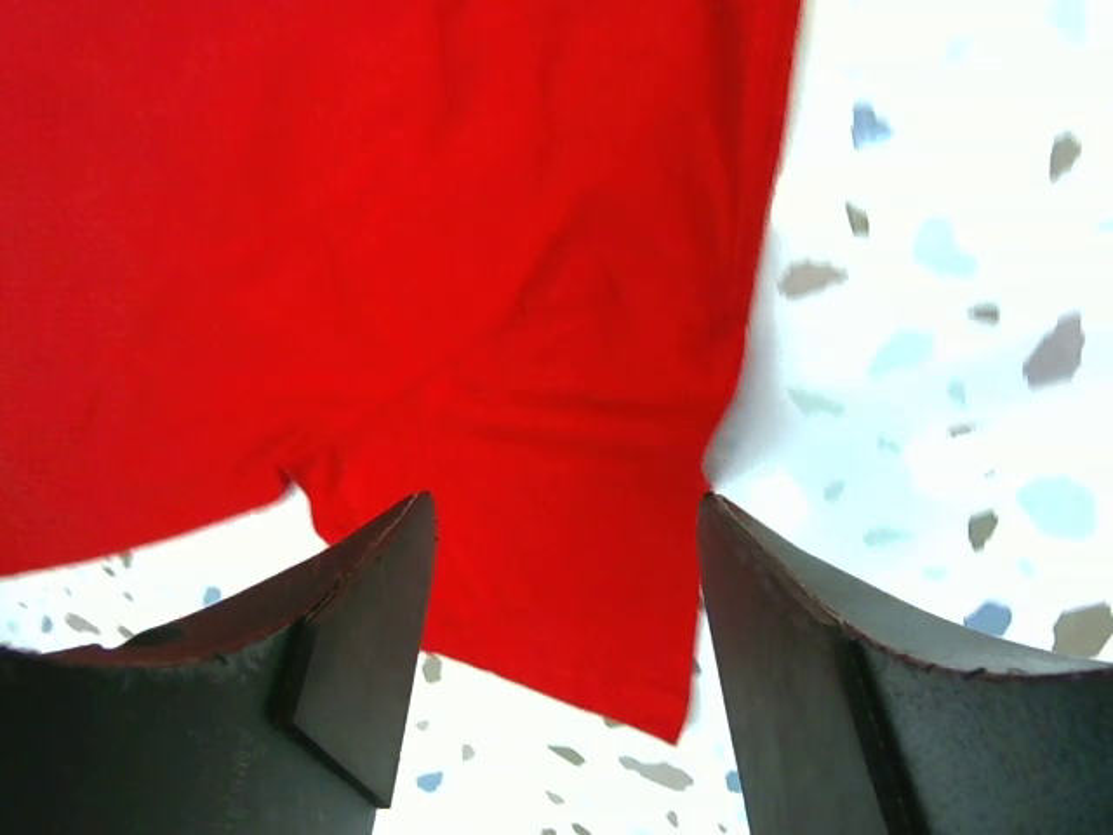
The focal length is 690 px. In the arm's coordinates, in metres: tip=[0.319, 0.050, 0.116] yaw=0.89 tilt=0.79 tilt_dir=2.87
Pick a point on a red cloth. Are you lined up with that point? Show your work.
Red cloth: pixel (369, 253)
Going straight down, the gripper lands at: (673, 434)
Gap right in the image ~ -0.122 m
Gap up in the image ~ 0.065 m
Image right, in the arm's axes = (cos(yaw), sin(yaw)) = (cos(0.89), sin(0.89)) = (0.629, 0.777)
Image up, in the arm's axes = (-sin(yaw), cos(yaw)) = (-0.777, 0.629)
Move = gap right * image right + gap up * image up = -0.122 * (0.629, 0.777) + 0.065 * (-0.777, 0.629) = (-0.127, -0.054) m
Target = tip + move = (0.319, 0.050) + (-0.127, -0.054) = (0.192, -0.004) m
Distance to move = sqrt((-0.127)**2 + (-0.054)**2) = 0.138 m
Lined up (within 0.02 m)? 0.138 >= 0.02, so no
